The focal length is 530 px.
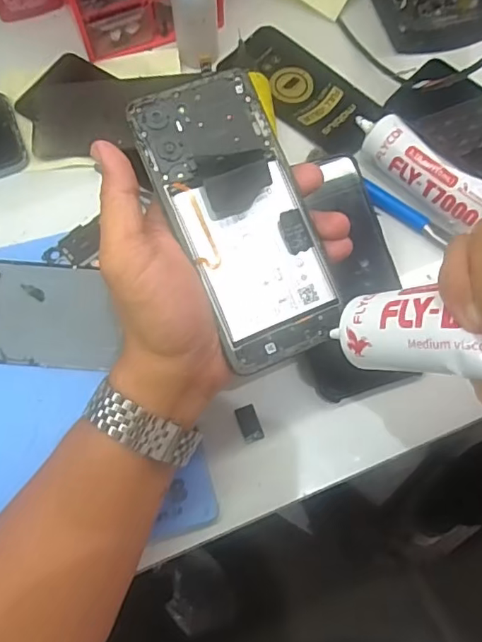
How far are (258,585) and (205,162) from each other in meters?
0.38

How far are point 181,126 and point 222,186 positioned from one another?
0.155ft

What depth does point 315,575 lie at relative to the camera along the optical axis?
494 millimetres

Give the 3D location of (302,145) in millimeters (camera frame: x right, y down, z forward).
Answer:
(50, -141, 426)

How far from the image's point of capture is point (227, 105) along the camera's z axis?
0.31 metres

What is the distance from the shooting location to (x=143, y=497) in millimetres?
284

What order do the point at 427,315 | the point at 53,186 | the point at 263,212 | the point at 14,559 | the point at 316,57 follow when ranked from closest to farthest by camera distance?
the point at 427,315, the point at 14,559, the point at 263,212, the point at 53,186, the point at 316,57

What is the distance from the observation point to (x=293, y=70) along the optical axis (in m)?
0.46

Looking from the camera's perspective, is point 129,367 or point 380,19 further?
point 380,19

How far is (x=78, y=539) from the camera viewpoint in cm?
26.8

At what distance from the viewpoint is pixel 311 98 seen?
1.471 ft

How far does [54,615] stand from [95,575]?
0.080ft

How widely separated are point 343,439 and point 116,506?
0.502ft

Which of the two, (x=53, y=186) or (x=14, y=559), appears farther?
(x=53, y=186)

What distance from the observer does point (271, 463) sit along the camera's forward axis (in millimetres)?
350

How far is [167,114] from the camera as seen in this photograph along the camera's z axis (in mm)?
302

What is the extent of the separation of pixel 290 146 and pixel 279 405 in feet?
0.68

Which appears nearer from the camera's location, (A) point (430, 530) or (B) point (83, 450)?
(B) point (83, 450)

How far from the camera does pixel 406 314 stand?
0.24 meters

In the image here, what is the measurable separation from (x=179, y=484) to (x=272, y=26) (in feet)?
1.31

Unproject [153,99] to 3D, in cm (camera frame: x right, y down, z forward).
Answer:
(-5.0, -12.6, 30.3)

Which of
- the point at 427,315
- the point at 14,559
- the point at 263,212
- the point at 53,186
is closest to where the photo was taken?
the point at 427,315

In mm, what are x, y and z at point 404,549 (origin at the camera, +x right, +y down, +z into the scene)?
(313, 436, 1026)
